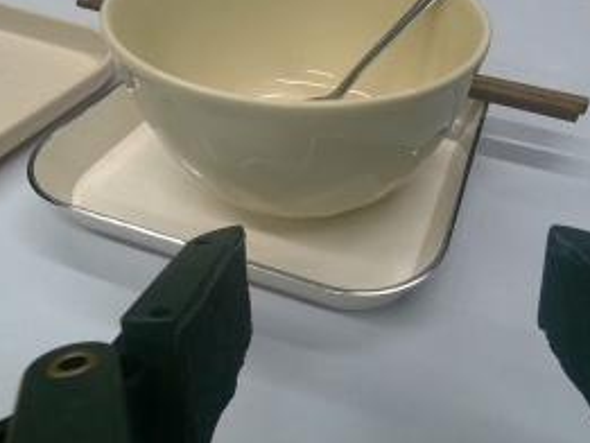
camera depth of the plate seen at (371,274): 17 cm
camera range to the spoon seen at (398,25): 18 cm
larger camera distance the surface at (365,430) or the surface at (331,254): the surface at (331,254)
measured distance the bowl seen at (290,127) to the spoon seen at (398,25): 9 cm
distance from camera to the bowl seen at (290,127): 12 cm
the surface at (362,272) vs the surface at (288,84) closest: the surface at (362,272)
